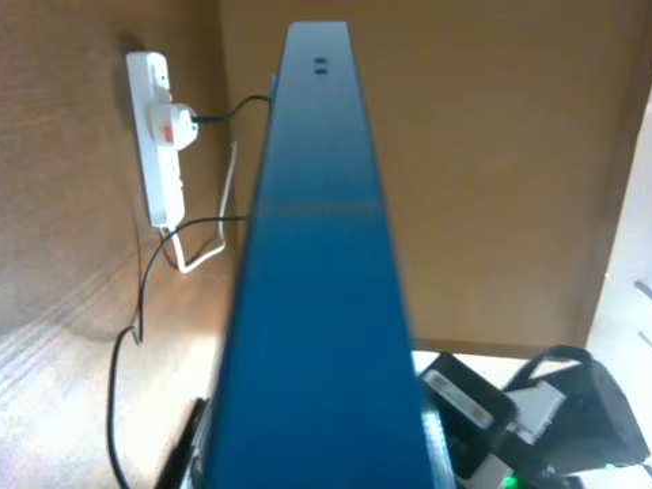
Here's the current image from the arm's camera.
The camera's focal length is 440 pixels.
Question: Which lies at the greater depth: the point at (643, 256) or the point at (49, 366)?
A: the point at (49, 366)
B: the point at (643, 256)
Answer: B

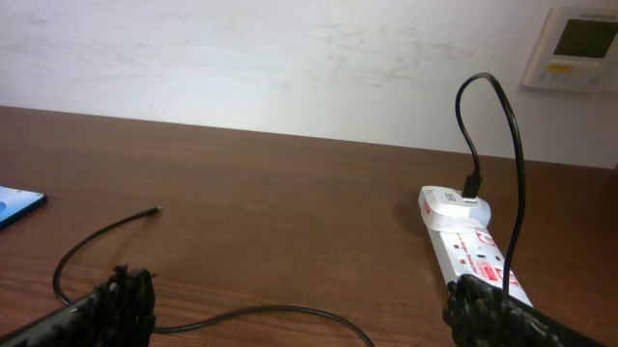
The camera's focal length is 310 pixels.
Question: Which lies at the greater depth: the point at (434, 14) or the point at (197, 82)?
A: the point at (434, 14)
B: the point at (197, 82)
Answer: B

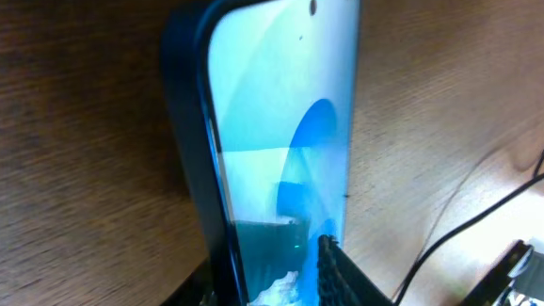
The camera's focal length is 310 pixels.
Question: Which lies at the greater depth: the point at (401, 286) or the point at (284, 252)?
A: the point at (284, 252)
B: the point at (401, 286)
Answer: B

